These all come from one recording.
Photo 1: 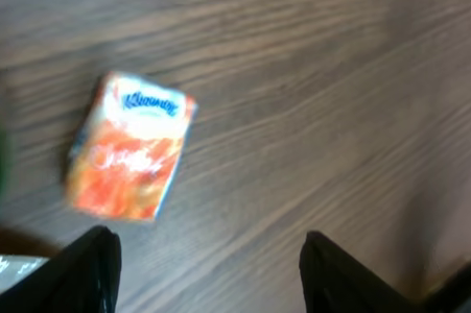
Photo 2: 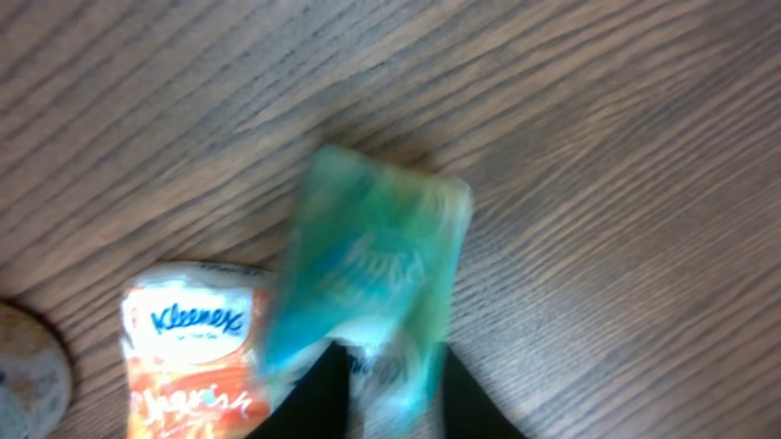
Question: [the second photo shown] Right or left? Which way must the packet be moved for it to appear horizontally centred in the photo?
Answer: Right

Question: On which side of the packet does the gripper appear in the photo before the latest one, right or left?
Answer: Right

